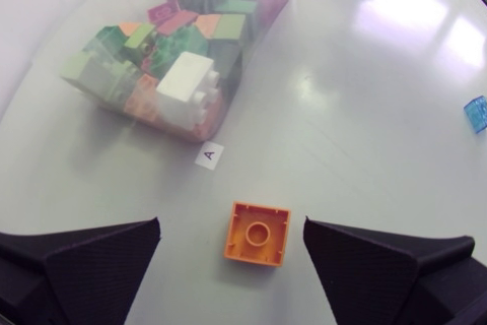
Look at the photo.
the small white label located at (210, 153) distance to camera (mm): 160
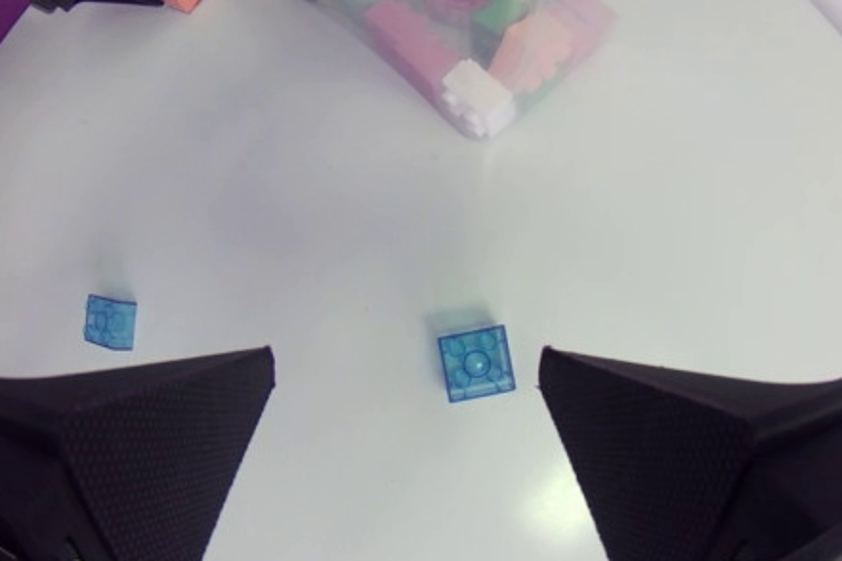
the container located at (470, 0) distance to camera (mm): 112
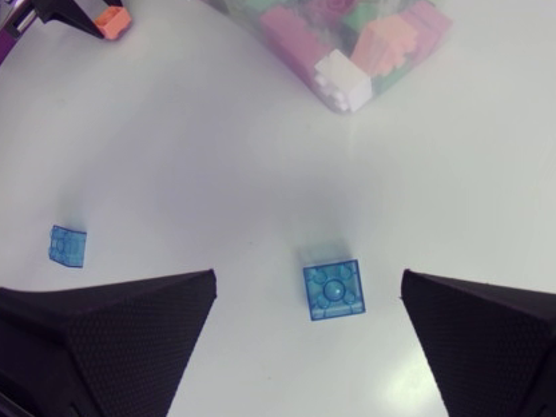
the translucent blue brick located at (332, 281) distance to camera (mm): 168
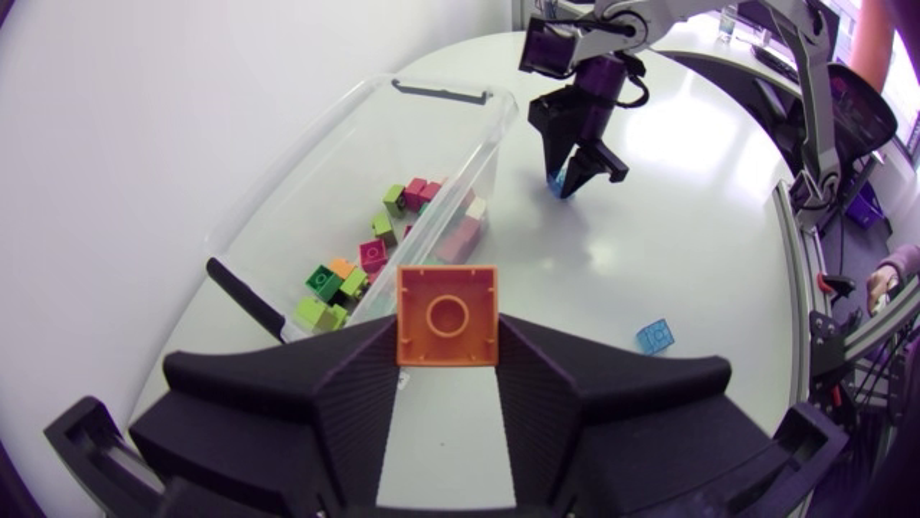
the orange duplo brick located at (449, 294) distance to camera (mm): 107
